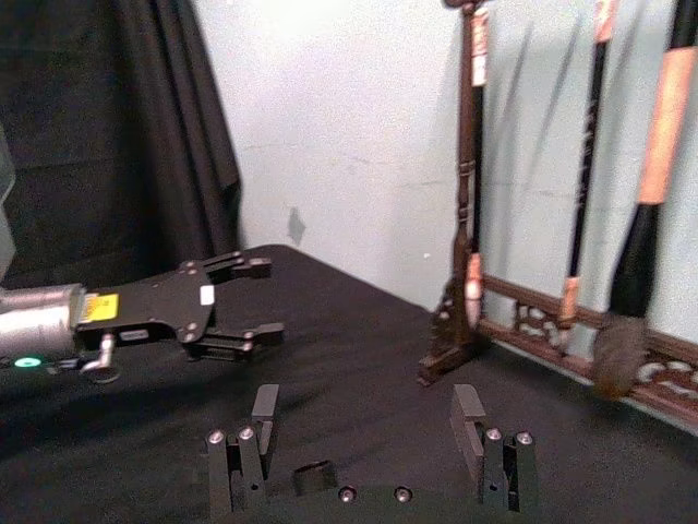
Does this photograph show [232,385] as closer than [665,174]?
No

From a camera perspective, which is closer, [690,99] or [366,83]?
[690,99]

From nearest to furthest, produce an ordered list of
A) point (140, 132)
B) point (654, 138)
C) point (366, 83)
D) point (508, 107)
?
point (654, 138), point (508, 107), point (366, 83), point (140, 132)

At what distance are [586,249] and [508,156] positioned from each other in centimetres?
10.9

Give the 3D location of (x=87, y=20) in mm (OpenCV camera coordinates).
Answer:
(-483, -452, 795)

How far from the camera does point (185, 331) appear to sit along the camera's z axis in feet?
1.03

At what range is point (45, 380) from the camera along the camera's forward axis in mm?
481

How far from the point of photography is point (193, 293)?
33.9cm

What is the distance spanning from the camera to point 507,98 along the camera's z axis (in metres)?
0.39

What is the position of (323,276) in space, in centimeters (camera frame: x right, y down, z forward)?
(-3.7, 2.3, 68.3)

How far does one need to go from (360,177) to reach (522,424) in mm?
374

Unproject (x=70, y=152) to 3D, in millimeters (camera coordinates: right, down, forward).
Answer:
(-535, -213, 825)

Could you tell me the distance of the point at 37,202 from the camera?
31.85 inches

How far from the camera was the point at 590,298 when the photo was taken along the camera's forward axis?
37.4 centimetres

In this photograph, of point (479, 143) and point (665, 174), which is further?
point (479, 143)

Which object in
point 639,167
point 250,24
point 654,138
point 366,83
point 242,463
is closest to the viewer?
point 242,463

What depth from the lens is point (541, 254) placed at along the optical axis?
406 mm

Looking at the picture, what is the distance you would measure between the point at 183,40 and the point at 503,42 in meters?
0.72

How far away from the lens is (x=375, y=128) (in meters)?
0.55

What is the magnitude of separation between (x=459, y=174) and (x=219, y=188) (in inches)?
27.96

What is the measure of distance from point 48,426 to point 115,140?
645 mm

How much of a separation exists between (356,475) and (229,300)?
0.38m

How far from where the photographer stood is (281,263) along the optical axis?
2.472 ft
